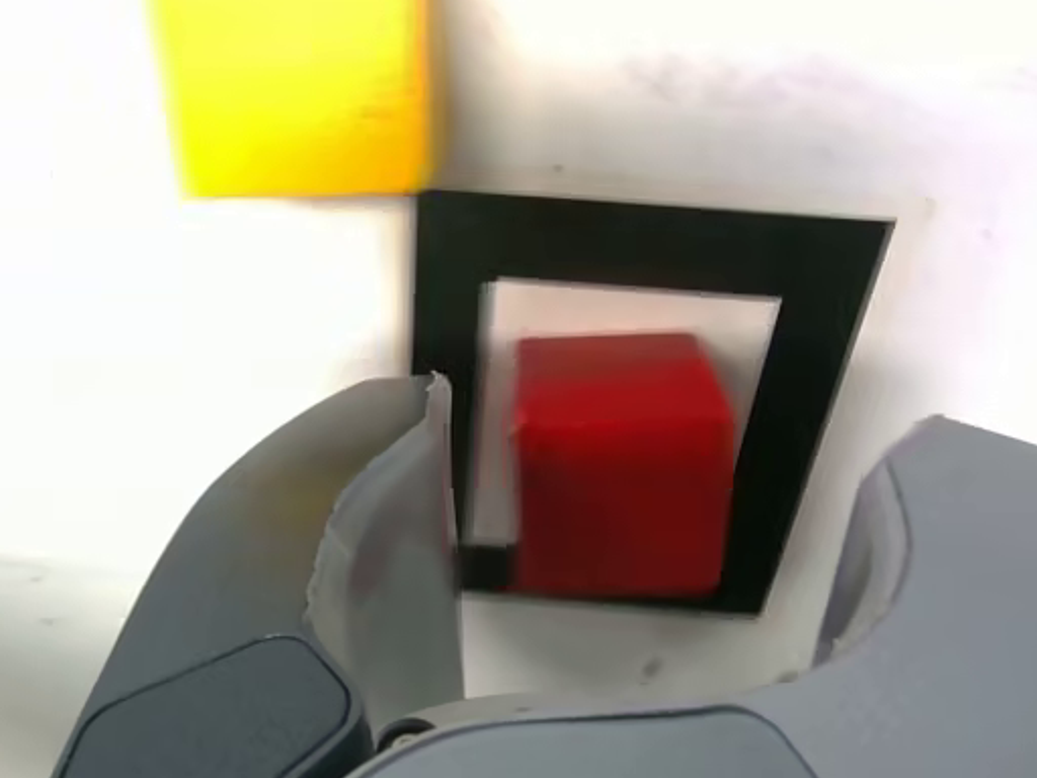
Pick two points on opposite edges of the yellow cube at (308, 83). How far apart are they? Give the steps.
True span ~ 3.9 cm
Edge pixels: (167, 83), (428, 83)
Span in the image = 428 - 167 = 261 px
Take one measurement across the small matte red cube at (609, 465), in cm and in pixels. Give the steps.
True span ~ 3.9 cm
Edge pixels: (517, 467), (732, 464)
Span in the image = sqrt((732 - 517)**2 + (467 - 464)**2) = 215 px
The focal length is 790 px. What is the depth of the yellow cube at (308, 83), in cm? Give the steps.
Depth = focal length * true span / span in the image = 790 * 3.9 / 261 = 11.8 cm
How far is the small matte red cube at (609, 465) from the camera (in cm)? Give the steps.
Depth = focal length * true span / span in the image = 790 * 3.9 / 215 = 14.3 cm
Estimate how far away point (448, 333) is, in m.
0.178
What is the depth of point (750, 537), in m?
0.199
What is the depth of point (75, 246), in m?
0.175
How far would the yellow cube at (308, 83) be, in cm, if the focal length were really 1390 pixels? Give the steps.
Depth = focal length * true span / span in the image = 1390 * 3.9 / 261 = 20.8 cm
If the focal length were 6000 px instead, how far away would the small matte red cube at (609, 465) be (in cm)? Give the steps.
Depth = focal length * true span / span in the image = 6000 * 3.9 / 215 = 108.8 cm
